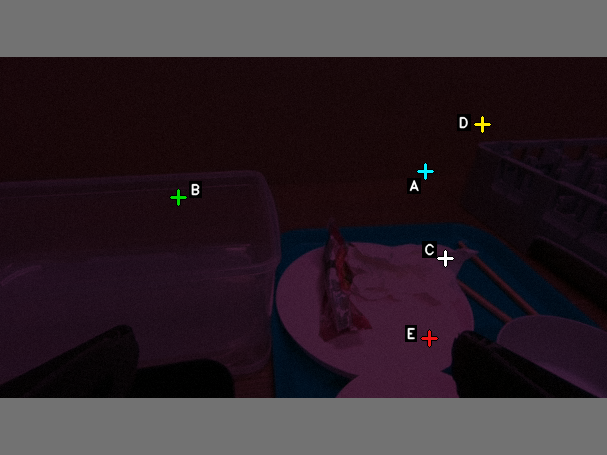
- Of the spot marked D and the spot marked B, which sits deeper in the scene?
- The spot marked D.
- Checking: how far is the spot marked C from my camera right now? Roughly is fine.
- Approximately 33 cm.
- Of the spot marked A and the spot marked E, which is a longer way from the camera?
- The spot marked A.
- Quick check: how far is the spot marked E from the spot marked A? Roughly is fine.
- Approximately 45 cm.
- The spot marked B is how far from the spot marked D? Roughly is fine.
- Approximately 58 cm.
